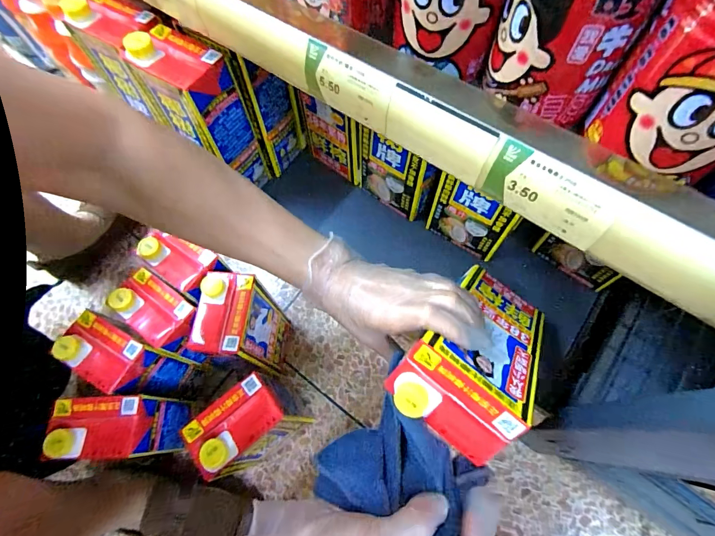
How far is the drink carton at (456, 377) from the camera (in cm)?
33.5
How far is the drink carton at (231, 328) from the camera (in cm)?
50.5
